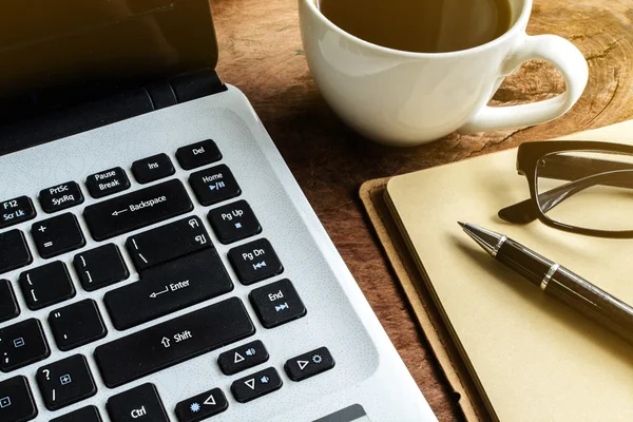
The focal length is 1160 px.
- depth of the shift key at (173, 342): 0.349 meters.
- camera depth of the enter key at (169, 289): 0.360 meters.
- nearer item, the arrow key at (243, 358) vs the cup handle at (538, 109): The arrow key.
- the plus key at (57, 235) distance to camera: 0.367 meters.
- point (616, 321) observed depth: 0.376 meters.
- point (444, 199) depth estimate: 0.416 meters.
- lens-to-point (223, 140) distance: 0.402 meters.
- depth of point (290, 210): 0.384 meters.
